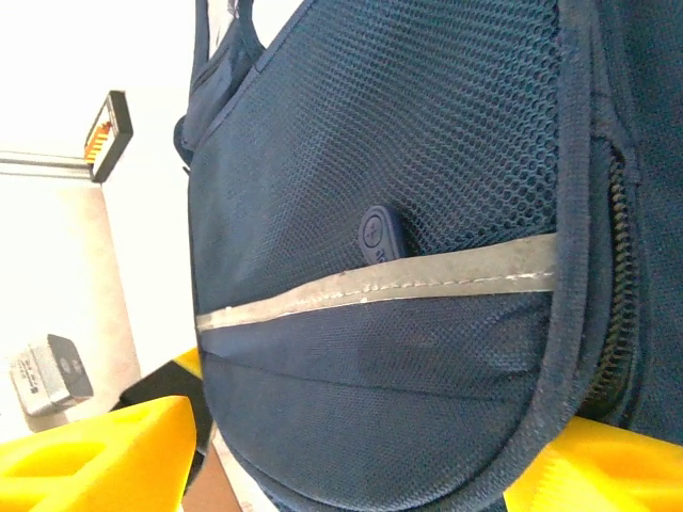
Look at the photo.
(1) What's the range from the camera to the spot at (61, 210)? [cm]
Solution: 69.4 cm.
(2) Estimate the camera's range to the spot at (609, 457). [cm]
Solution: 6.9 cm.
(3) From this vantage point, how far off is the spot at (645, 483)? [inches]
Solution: 2.4 in.
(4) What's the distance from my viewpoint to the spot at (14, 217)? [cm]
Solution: 64.4 cm.
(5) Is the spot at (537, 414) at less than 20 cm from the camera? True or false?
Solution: True.
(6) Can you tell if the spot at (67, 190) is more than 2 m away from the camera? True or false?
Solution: False.
